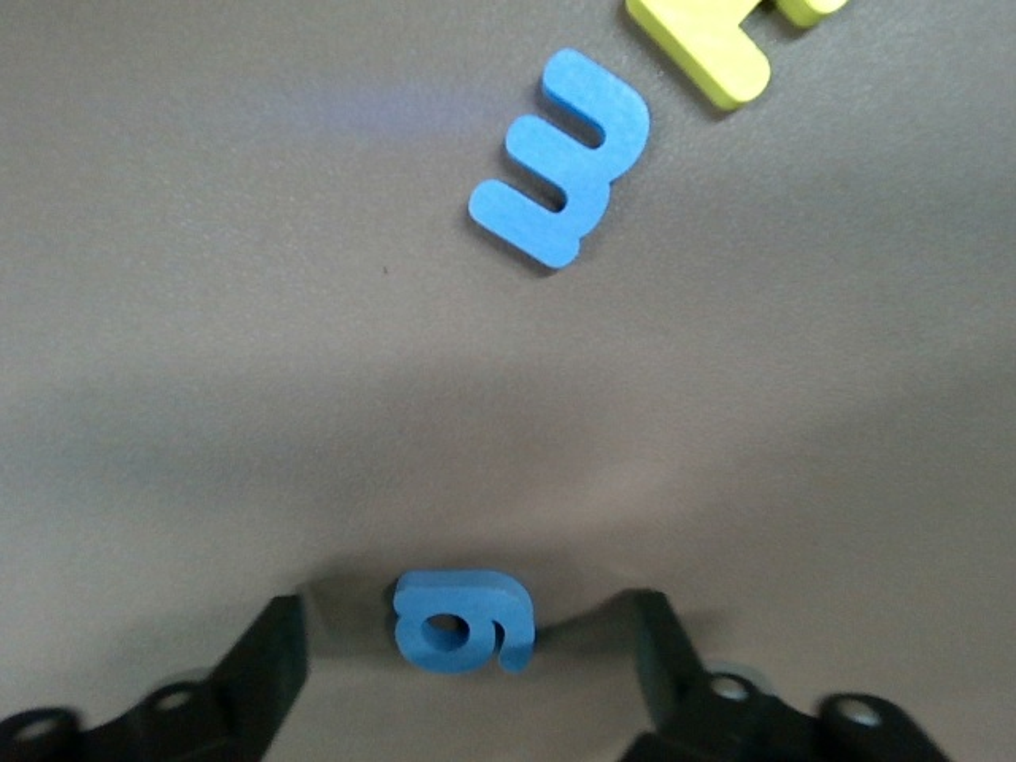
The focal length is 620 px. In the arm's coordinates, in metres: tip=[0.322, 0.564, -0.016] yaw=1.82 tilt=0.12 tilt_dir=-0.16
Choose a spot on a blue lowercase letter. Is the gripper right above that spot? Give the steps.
Blue lowercase letter: pixel (464, 623)
Spot straight below the gripper: (470, 607)
Error right in the image ≈ 0.000 m
Error up in the image ≈ 0.004 m
Image right, in the arm's axes = (cos(yaw), sin(yaw)) = (cos(1.82), sin(1.82)) = (-0.247, 0.969)
Image up, in the arm's axes = (-sin(yaw), cos(yaw)) = (-0.969, -0.247)
Move = error right × image right + error up × image up = 0.000 × (-0.247, 0.969) + 0.004 × (-0.969, -0.247) = (-0.004, -0.001) m
Target = tip + move = (0.322, 0.564) + (-0.004, -0.001) = (0.318, 0.563) m
Length of the move = √((-0.004)² + (-0.001)²) = 0.004 m
Lined up (within 0.02 m)? 0.004 < 0.02, so yes
